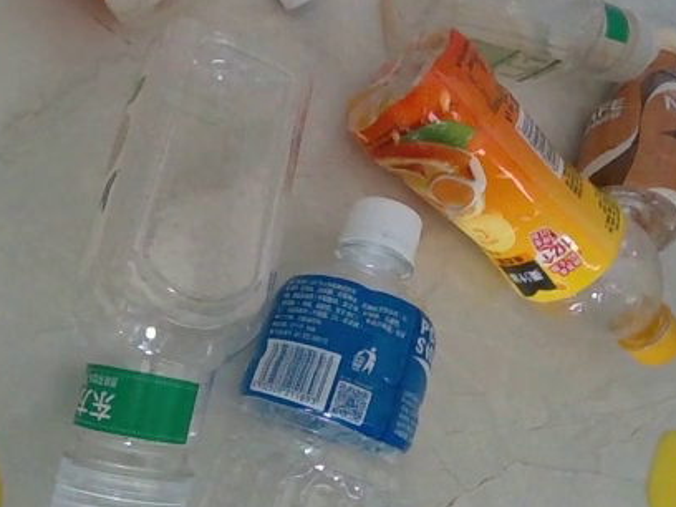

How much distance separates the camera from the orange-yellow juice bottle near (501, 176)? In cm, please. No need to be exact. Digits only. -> 27
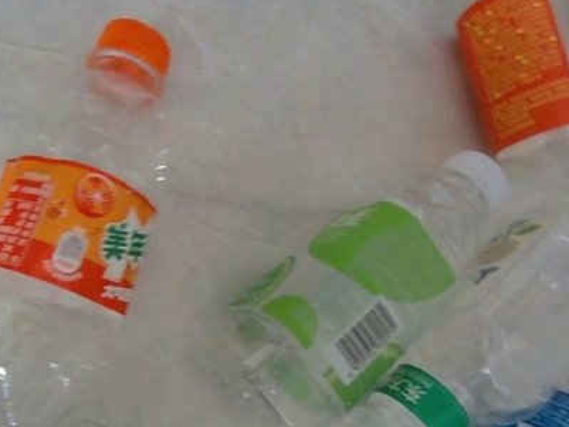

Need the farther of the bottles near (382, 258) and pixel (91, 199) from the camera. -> bottles near (382, 258)
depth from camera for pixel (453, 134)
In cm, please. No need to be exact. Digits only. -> 32
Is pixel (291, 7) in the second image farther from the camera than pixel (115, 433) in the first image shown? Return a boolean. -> True
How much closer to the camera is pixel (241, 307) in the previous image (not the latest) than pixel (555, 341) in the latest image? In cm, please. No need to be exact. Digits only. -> 5
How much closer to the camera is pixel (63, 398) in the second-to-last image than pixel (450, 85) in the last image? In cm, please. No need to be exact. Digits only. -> 10
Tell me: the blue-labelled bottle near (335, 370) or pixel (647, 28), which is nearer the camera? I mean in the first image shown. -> blue-labelled bottle near (335, 370)
